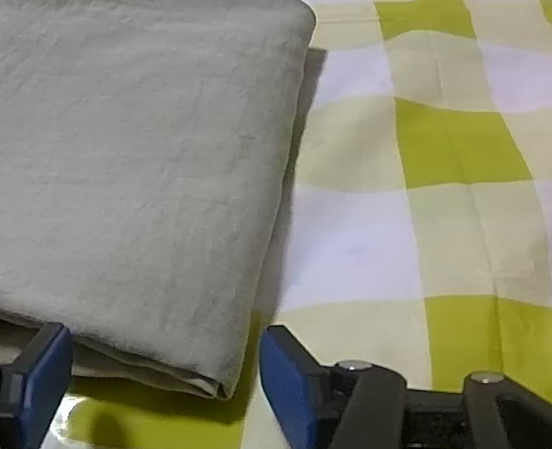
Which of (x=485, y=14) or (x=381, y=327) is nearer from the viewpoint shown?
(x=381, y=327)

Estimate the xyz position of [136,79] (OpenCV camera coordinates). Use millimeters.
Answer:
(-60, -63, 256)

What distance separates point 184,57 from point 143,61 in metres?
0.019

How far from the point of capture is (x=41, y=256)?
18.7 centimetres

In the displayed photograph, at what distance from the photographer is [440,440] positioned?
0.094m

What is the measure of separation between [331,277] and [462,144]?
96 millimetres

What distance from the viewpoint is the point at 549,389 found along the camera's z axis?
184 millimetres

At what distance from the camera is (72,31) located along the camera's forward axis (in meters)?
0.277

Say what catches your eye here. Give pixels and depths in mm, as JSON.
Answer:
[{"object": "pants", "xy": [89, 143], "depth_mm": 232}]

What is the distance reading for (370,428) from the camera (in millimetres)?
81

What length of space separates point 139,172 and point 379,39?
0.550ft

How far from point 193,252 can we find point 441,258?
8.8 centimetres

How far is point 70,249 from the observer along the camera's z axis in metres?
0.190

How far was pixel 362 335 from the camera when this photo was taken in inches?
7.58

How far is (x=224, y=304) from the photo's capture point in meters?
0.179

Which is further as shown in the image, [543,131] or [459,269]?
[543,131]

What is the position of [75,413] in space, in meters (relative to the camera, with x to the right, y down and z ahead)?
(-0.059, 0.059, 0.174)

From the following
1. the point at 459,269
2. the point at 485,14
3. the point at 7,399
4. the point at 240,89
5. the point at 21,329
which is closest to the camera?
the point at 7,399
